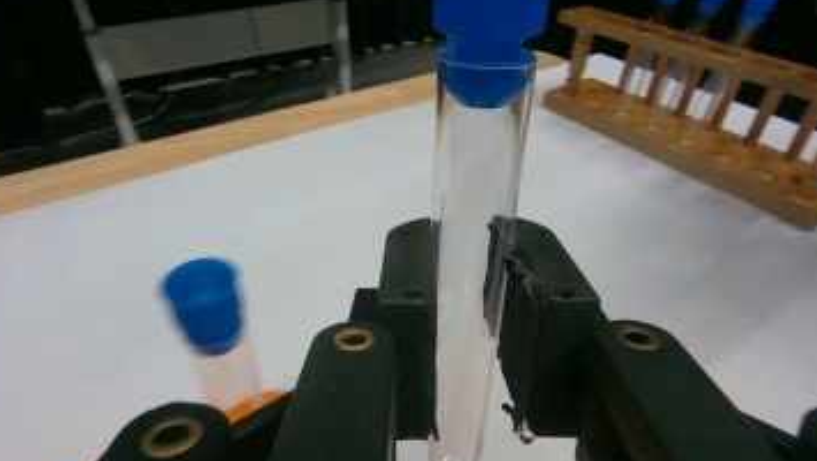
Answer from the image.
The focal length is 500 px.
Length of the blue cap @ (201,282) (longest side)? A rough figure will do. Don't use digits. Two centimetres
